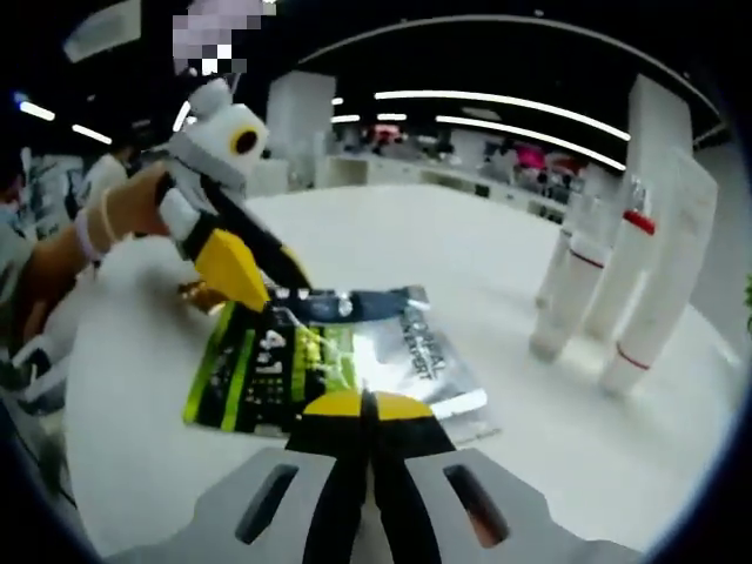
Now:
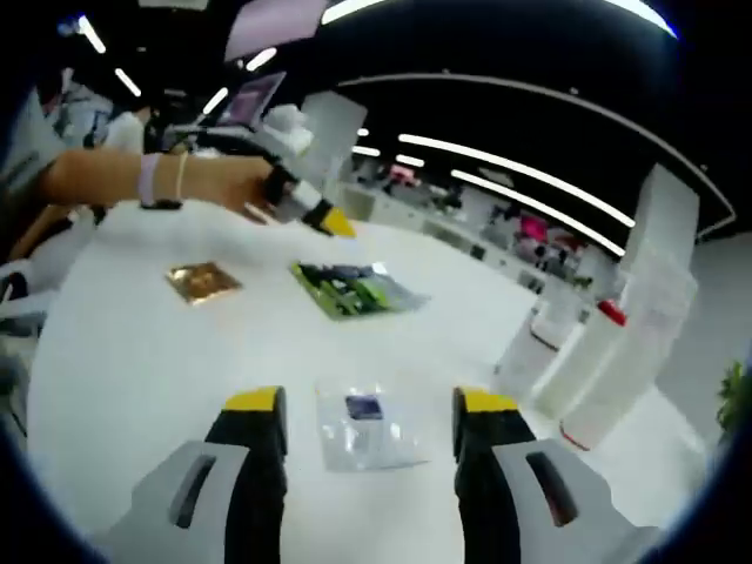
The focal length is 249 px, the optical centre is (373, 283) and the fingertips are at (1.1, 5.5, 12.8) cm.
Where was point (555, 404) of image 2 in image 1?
[603, 327]
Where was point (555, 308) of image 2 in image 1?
[590, 222]
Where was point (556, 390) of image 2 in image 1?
[602, 312]
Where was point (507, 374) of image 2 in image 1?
[558, 301]
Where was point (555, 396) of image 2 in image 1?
[602, 318]
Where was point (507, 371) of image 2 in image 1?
[557, 299]
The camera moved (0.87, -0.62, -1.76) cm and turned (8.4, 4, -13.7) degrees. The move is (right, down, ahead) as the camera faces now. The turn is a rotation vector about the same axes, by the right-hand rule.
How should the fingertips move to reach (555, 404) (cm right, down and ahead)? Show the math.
Match in image 1: (603, 327)
Lens distortion: too large to triangulate
Depth ≈ 18.8 cm
Right of the camera ≈ 19.3 cm
Down from the camera ≈ 12.9 cm
Offset = (right, down, depth) - fingertips = (19.3, 12.9, 18.8) - (1.1, 5.5, 12.8) = (18.2, 7.4, 6.0) cm
Between the fingers? no
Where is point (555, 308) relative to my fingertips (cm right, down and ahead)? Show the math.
Match in image 1: (590, 222)
Lens distortion: too large to triangulate
Depth ≈ 14.1 cm
Right of the camera ≈ 12.8 cm
Down from the camera ≈ 1.8 cm
Offset = (right, down, depth) - fingertips = (12.8, 1.8, 14.1) - (1.1, 5.5, 12.8) = (11.7, -3.7, 1.3) cm
Between the fingers? no
